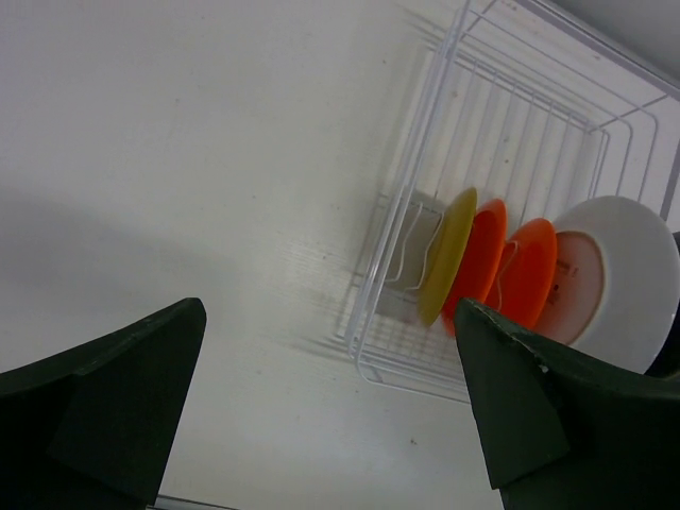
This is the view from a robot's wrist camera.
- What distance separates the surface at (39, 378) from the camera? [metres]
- 0.078 m
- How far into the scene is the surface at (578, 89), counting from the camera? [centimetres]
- 56.9 cm
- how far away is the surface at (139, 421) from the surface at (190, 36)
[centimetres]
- 43.8 cm
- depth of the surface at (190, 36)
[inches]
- 17.0 in
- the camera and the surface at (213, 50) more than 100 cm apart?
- no
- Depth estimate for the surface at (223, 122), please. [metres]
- 0.440 m
